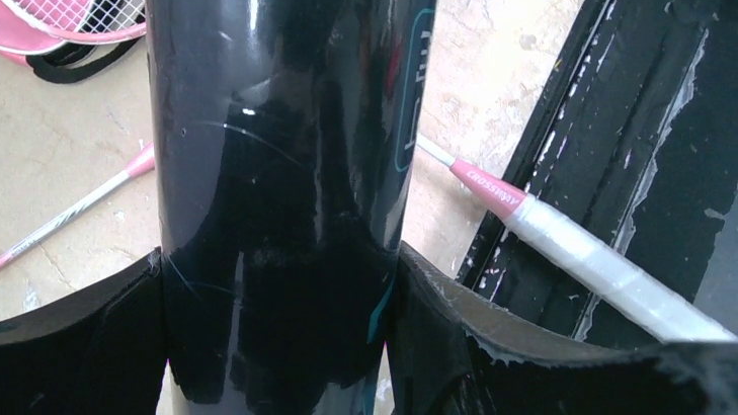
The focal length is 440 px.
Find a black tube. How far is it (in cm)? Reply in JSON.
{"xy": [292, 10], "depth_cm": 7.4}
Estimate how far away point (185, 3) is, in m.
0.078
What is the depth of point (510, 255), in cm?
27.7
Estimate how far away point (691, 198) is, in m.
0.268
